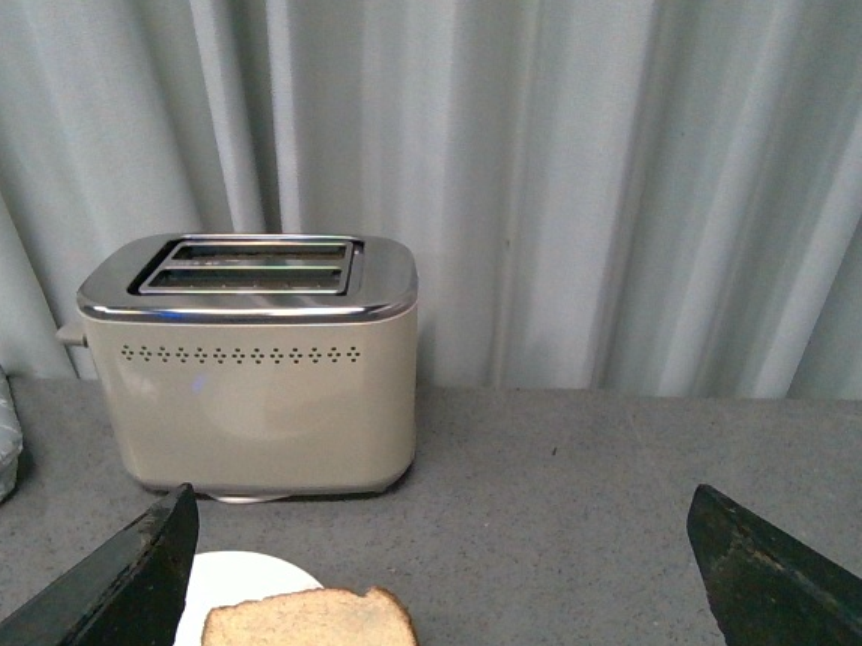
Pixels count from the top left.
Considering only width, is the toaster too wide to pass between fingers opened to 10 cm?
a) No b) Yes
b
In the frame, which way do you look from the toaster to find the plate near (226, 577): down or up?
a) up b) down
b
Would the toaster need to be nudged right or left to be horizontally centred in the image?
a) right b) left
a
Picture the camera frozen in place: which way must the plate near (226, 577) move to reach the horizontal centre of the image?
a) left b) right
b
